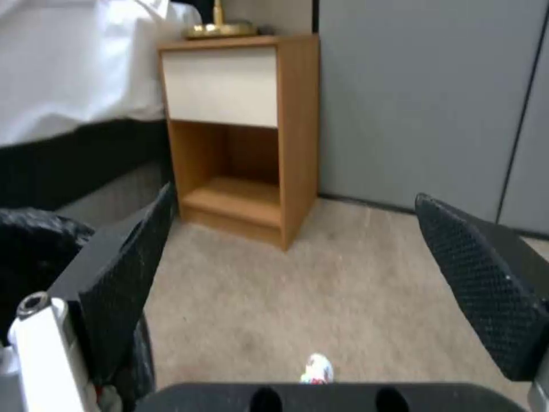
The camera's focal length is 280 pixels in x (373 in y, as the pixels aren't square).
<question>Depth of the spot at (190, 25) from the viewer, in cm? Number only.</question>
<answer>92.3</answer>
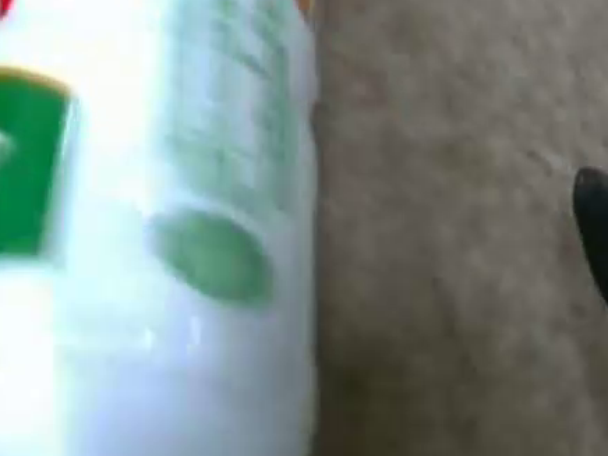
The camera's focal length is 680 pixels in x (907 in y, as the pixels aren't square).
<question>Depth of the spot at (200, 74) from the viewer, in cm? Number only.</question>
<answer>8.8</answer>
